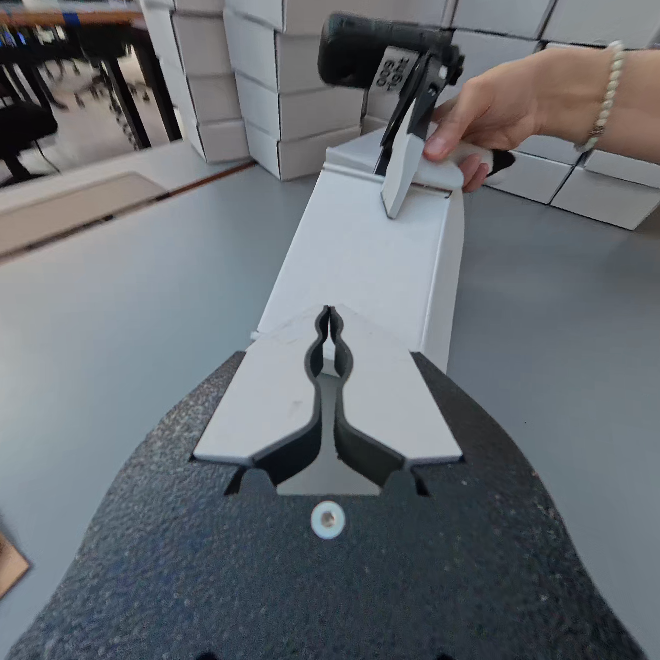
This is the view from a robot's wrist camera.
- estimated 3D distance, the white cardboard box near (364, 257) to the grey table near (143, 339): 20 centimetres
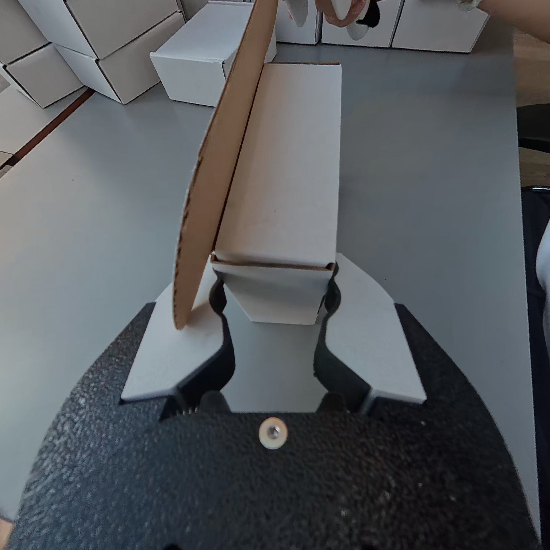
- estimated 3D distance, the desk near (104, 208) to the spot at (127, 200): 3 centimetres
